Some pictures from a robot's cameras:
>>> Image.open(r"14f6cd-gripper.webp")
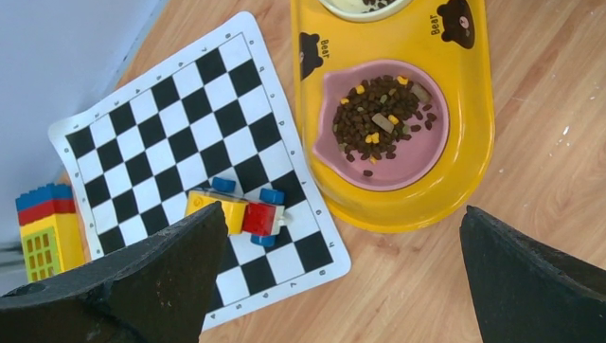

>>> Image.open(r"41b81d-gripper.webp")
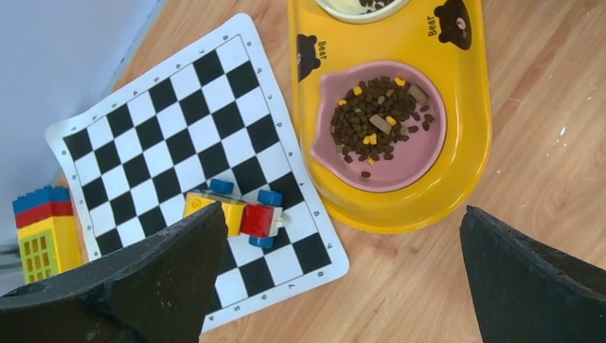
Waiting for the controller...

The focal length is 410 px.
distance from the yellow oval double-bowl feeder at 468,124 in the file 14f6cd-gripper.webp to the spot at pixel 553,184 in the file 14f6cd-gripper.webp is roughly 10.2cm
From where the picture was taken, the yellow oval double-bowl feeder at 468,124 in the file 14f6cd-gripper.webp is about 36.6cm away.
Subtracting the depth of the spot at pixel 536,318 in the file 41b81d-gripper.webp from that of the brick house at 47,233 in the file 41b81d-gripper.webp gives 47.8cm.
